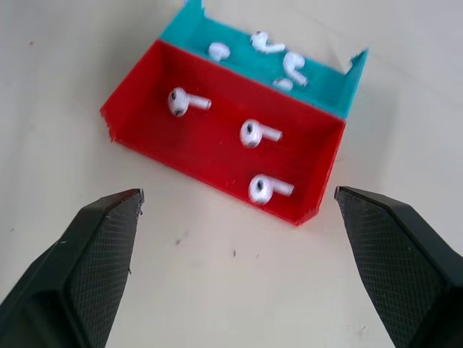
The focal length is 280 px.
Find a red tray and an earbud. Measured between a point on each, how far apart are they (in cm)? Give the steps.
Red tray: at (198, 143), depth ≈ 21.3 cm
Earbud: at (253, 132), depth ≈ 21.1 cm
Difference across the image ≈ 4.2 cm
Depth difference = 21.3 - 21.1 = 0.2 cm
Distance = √(difference across the image² + depth difference²) = √(4.2² + 0.2²) = 4.2 cm
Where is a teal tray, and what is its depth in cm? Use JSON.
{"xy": [268, 65], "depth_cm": 25.0}
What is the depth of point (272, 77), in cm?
24.6
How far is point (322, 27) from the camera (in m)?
0.28
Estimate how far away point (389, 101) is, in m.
0.25
